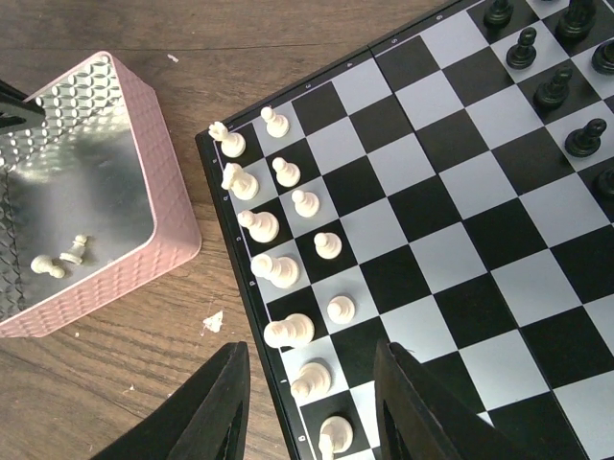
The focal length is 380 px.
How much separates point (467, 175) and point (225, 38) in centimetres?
23.3

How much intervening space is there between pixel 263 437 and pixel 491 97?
252 millimetres

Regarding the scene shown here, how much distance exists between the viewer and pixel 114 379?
274 mm

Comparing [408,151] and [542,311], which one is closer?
[542,311]

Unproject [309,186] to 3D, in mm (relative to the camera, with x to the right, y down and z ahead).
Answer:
(3, -28, 245)

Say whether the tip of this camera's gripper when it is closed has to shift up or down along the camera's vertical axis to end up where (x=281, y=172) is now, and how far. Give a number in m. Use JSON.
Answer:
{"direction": "up", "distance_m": 0.070}

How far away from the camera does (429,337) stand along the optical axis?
203mm

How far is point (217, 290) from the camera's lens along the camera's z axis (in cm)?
26.6

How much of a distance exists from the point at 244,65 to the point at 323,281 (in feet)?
0.64

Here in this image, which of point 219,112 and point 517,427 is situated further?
point 219,112

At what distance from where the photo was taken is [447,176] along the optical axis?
0.22 metres

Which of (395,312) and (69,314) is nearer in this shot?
(395,312)

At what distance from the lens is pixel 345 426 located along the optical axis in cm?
20.0

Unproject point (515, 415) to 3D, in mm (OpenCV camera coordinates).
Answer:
(105, 92, 184)

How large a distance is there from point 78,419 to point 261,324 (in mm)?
169

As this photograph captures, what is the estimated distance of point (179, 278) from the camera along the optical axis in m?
0.28

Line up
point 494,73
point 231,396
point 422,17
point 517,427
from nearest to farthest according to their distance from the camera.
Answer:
point 231,396, point 517,427, point 494,73, point 422,17

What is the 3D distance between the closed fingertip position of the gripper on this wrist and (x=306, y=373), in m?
0.12

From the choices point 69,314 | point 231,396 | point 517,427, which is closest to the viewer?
point 231,396

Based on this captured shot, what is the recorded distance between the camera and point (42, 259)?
0.30 metres

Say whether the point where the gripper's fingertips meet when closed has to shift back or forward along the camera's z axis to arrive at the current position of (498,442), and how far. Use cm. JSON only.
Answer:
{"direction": "back", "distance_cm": 4.4}

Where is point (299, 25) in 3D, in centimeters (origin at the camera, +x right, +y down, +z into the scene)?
(-0.4, -16.5, 29.9)

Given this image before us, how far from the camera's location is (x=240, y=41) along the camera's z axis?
12.33 inches

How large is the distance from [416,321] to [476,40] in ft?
0.59

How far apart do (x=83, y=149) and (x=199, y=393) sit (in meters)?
0.34

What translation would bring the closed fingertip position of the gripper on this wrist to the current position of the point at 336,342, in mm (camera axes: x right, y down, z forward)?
(16, 31, 122)

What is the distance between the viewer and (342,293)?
0.22m
